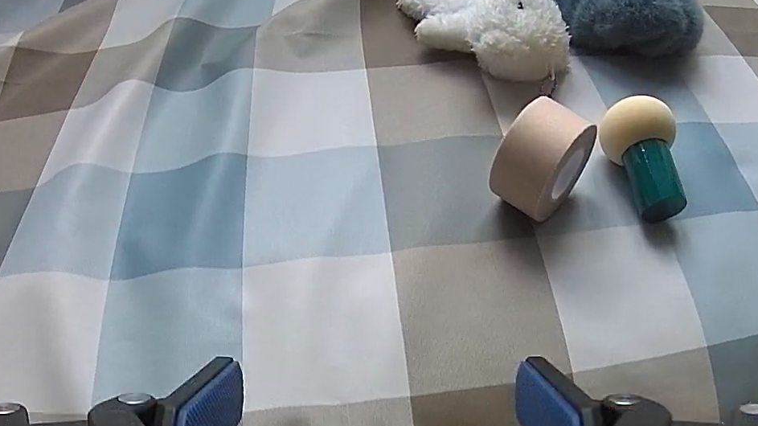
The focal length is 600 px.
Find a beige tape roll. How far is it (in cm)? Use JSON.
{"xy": [540, 156], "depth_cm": 22.3}
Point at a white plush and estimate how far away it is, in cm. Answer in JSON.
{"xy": [514, 29], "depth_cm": 28.1}
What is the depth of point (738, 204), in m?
0.257
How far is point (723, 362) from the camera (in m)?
0.215
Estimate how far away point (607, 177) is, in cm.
26.8
